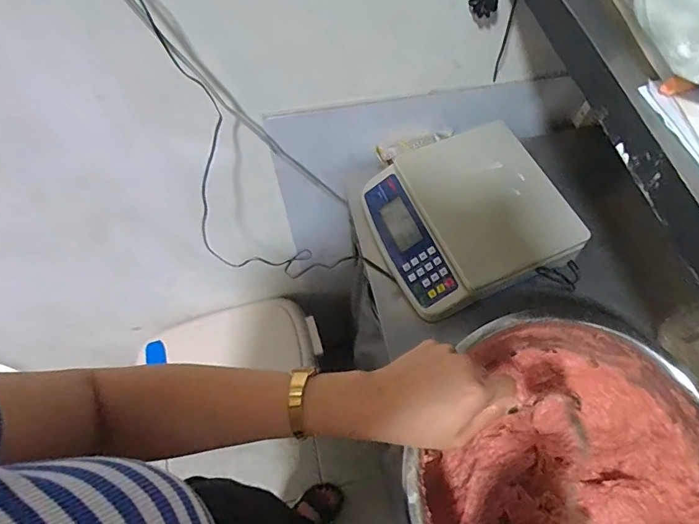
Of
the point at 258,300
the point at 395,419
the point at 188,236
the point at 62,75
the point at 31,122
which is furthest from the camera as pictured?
the point at 258,300

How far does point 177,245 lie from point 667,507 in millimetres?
752

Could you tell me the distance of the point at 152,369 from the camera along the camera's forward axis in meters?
0.358

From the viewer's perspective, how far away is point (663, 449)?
41.1 cm

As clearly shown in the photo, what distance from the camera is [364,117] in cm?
60.4

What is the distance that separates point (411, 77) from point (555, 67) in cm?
20.2

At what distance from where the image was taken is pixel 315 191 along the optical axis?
0.715 meters

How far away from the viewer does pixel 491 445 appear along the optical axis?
1.459 feet

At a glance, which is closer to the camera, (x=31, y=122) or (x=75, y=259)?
(x=31, y=122)

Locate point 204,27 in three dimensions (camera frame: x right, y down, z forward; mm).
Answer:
(-155, -255, 508)

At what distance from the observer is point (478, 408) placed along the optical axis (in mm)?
312

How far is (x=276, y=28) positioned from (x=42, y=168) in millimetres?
364

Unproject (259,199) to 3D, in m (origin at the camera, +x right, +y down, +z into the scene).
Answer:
(-0.137, -0.096, 0.716)

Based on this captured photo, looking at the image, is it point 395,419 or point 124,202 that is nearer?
point 395,419

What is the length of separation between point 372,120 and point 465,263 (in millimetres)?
232

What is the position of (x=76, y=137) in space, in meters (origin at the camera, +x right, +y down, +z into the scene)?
(-0.339, -0.156, 0.601)

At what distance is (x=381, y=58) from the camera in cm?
53.5

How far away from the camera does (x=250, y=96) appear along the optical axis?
1.906 ft

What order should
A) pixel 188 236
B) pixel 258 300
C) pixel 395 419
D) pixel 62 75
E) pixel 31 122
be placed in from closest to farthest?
pixel 395 419 < pixel 62 75 < pixel 31 122 < pixel 188 236 < pixel 258 300

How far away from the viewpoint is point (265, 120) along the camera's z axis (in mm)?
598

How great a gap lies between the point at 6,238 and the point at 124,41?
1.231 feet

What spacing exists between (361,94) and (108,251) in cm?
48.3

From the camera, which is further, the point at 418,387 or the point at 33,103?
the point at 33,103
